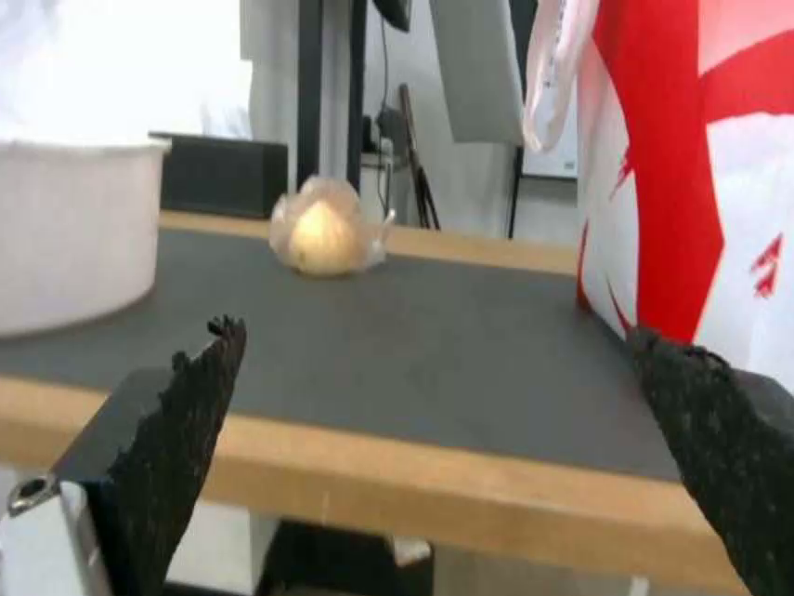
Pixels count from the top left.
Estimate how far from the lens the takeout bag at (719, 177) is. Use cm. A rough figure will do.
23 cm.
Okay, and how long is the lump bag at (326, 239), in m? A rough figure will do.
0.13 m.
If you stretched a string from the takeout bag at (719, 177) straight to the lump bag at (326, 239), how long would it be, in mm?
337 mm.
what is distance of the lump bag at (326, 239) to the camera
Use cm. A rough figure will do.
47 cm.
